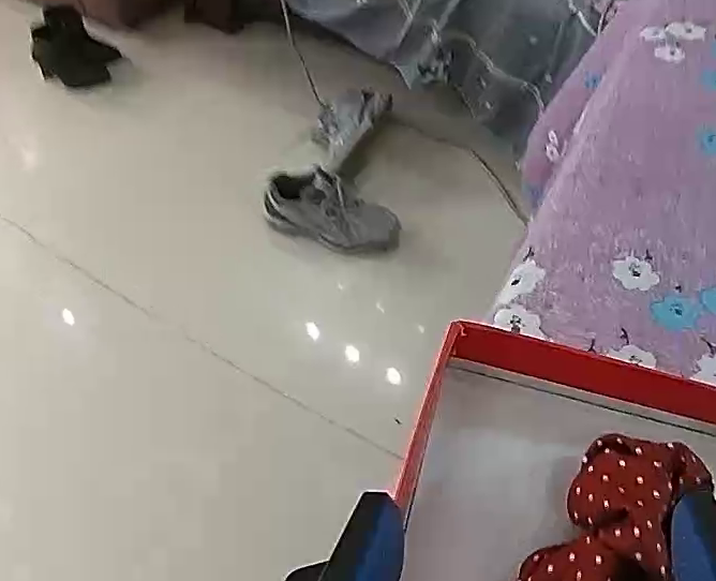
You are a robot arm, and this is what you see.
Query: Is pixel <257, 53> nearer to the camera than pixel <427, 55>, or the other way round?
Result: Pixel <427, 55>
Query: Calculate the distance from pixel <257, 53> to pixel <18, 14>.
Result: About 0.88 m
Query: Checking: how far is pixel <57, 211> from my camera right now?
Result: About 1.29 m
Query: Give the depth of pixel <642, 457> relative to the camera.
Result: About 0.19 m
